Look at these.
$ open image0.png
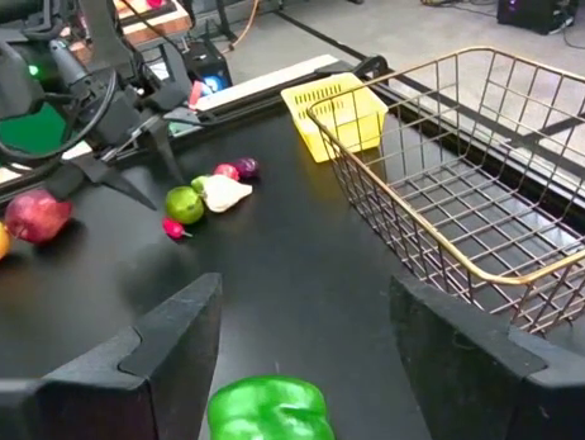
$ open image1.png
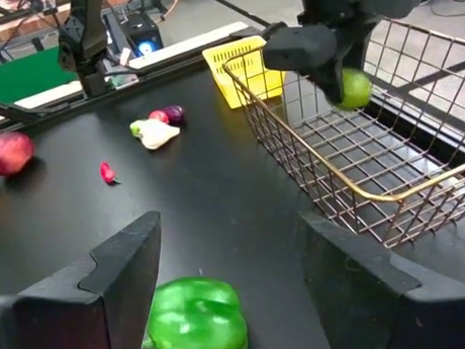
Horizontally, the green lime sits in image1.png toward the right.
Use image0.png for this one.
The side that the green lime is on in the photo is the left.
